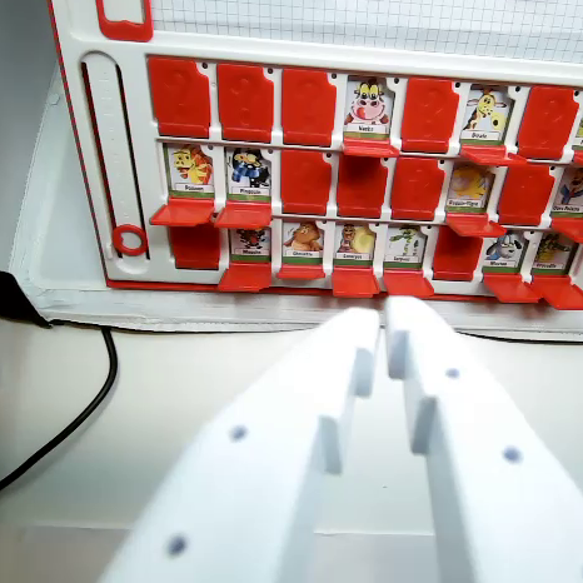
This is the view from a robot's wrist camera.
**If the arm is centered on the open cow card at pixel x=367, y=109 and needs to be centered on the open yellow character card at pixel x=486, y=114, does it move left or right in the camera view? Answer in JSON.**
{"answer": "right"}

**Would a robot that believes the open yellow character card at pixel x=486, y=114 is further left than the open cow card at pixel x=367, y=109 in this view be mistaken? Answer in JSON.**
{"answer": "yes"}

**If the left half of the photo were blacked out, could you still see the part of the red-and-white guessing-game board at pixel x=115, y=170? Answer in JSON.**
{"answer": "no"}

